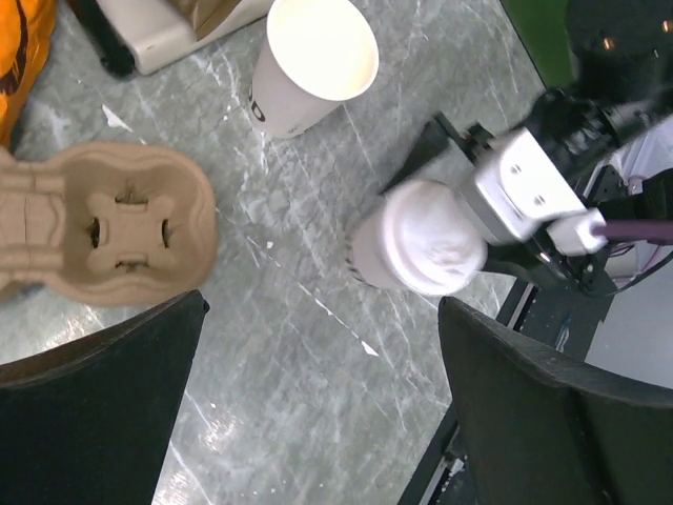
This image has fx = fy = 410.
Determine how far the end effector tips are from the cup at (x=319, y=57). Tell me briefly. -> I estimate 0.230 m.
